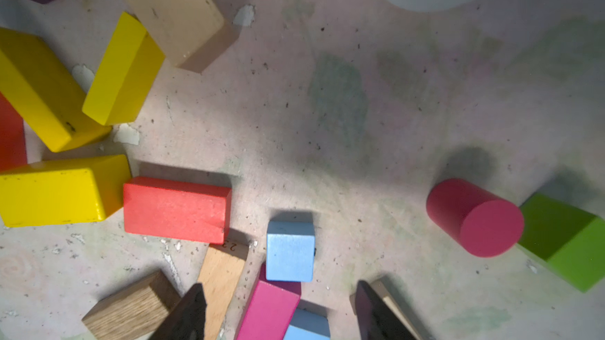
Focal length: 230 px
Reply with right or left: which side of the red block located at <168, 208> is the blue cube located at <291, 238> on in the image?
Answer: right
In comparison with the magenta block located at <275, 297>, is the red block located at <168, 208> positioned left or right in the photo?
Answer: left
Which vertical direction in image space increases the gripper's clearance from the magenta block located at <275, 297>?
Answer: up
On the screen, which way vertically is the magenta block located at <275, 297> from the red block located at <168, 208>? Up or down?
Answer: down
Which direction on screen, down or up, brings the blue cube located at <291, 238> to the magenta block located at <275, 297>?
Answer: down
